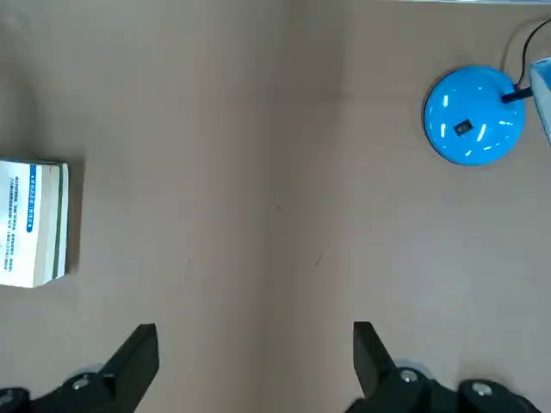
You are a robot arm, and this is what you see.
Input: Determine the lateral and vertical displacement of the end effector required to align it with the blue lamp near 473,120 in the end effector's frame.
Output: It's 279 mm to the right and 139 mm up in the gripper's frame.
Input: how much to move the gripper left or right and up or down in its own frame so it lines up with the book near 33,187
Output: To line the gripper up with the book near 33,187 in its own frame, it should move 318 mm to the left and 49 mm up.
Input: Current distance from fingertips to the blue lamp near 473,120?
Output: My estimate: 447 mm.
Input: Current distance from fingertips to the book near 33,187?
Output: My estimate: 436 mm.
